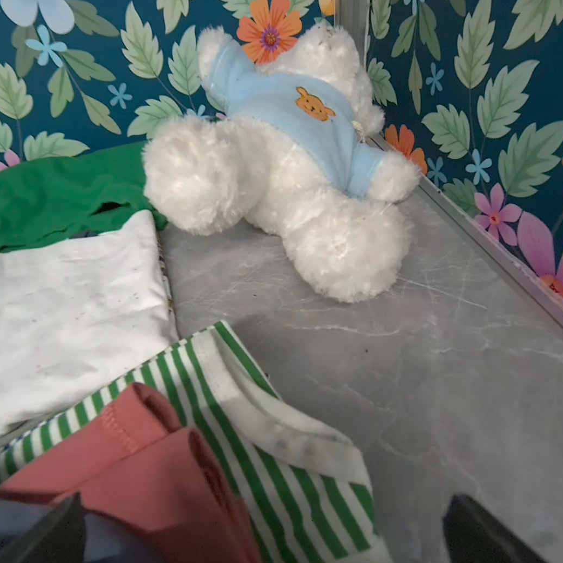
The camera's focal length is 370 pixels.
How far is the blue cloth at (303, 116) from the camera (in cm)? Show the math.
True size ≈ 15.8 cm
Opposite edges: (216, 58), (377, 166)
Size in the image = sqrt((377 - 216)^2 + (166 - 58)^2) = 194 px
Depth = focal length * true size / size in the image = 370 * 15.8 / 194 = 30.1 cm
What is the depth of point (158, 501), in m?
0.127
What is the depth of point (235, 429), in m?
0.170
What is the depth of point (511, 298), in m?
0.273
